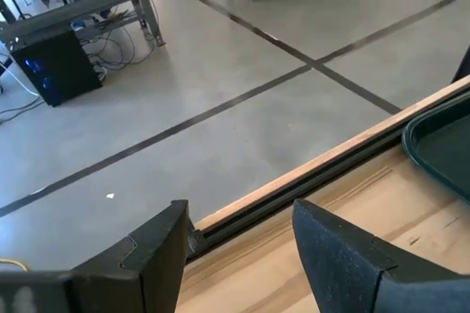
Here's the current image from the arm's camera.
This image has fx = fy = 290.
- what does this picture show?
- it shows a gripper above a wooden tabletop with a dark green tray at the side and a grey floor in the background.
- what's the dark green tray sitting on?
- it's on the light wooden table.
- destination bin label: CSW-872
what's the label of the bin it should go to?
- the bin label is CSW-872.
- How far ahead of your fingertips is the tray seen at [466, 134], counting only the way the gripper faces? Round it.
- ~11 inches.
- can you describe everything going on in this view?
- a dark gripper reaches in from the bottom over a light wooden table with a black rail along its edge, and part of a dark green tray shows at the right. beyond the table is a grey floor crossed by dark lines. a black box with some cables sits on the floor at the upper left.
